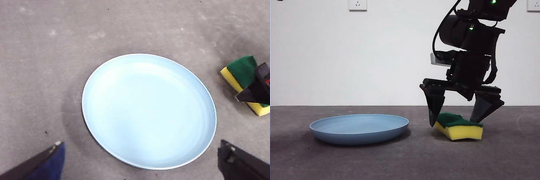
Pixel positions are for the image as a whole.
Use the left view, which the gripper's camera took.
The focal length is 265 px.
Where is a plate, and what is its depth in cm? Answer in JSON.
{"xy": [149, 109], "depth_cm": 41.0}
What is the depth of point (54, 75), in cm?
41.9
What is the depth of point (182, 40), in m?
0.533
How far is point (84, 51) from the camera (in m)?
0.463
